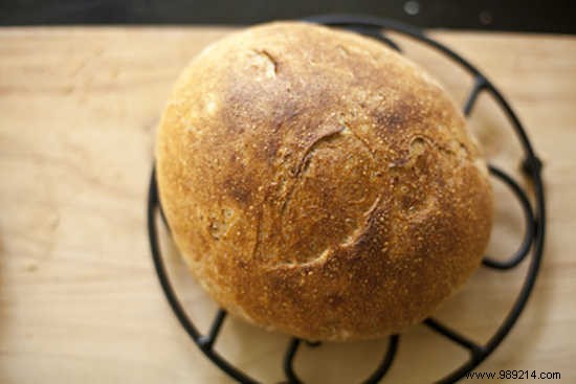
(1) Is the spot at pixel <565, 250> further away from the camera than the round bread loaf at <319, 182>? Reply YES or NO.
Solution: YES
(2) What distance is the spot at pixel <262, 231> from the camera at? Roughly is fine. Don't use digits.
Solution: four hundred thirty-one millimetres
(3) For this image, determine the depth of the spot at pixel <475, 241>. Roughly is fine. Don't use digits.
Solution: four hundred fifty-five millimetres
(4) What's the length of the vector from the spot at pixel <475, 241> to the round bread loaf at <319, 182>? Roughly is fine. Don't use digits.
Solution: one hundred two millimetres
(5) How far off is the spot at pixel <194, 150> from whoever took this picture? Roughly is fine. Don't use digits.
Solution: four hundred forty-seven millimetres
